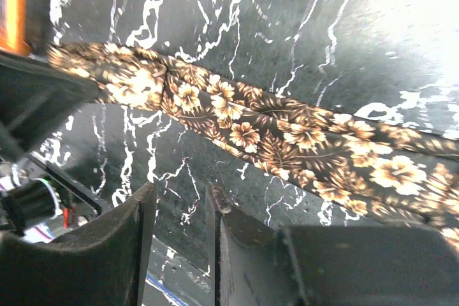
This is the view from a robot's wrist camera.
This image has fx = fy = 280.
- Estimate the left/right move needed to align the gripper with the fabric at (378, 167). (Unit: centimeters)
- 11.9 cm right to line up with the fabric at (378, 167).
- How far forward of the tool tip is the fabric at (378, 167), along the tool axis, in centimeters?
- The fabric at (378, 167) is 1.7 cm ahead.
